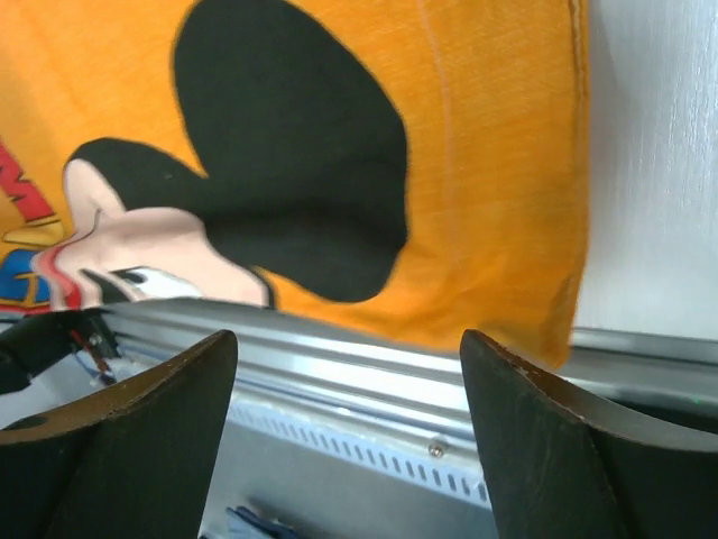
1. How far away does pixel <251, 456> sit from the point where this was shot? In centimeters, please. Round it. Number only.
46
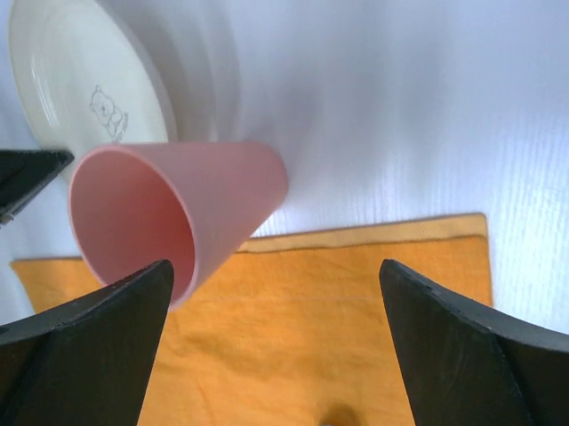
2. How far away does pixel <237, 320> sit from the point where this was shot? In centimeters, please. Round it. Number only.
33
